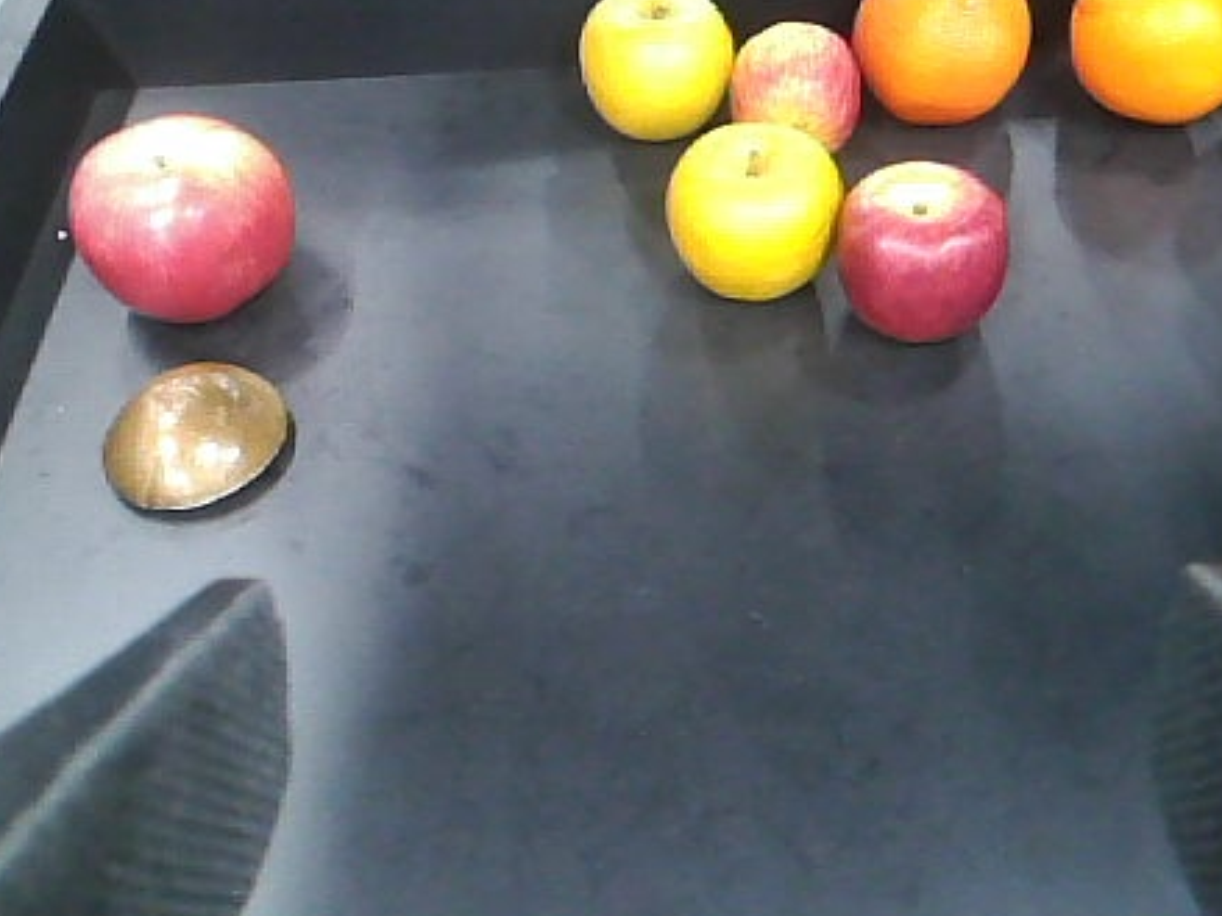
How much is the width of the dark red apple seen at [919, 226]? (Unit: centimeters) 7.3 centimeters
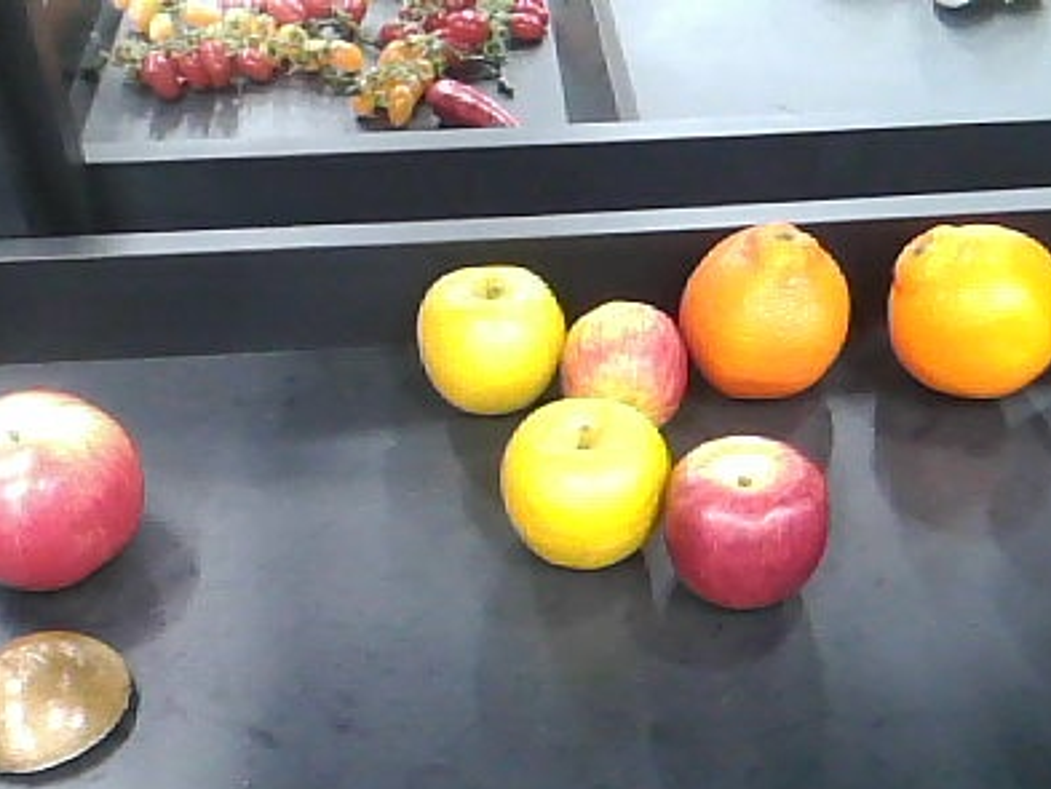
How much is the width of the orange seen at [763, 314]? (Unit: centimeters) 9.0 centimeters
